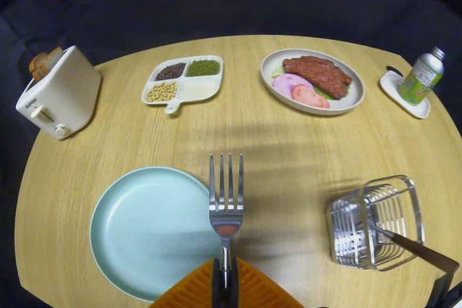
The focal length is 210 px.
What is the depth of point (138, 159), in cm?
33.4
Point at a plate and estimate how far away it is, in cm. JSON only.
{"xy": [154, 239], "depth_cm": 26.9}
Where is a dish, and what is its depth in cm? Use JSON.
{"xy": [293, 88], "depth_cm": 32.9}
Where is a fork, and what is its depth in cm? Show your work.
Location: (225, 217)
Opposite edges: (210, 221), (241, 221)
Span in pixels = 241 - 210 = 31 px
Actual span ≈ 2.4 cm
Depth = focal length · actual span / span in pixels = 210 · 2.4 / 31 = 16.3 cm
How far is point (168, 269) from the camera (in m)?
0.250
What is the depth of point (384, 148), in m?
0.281
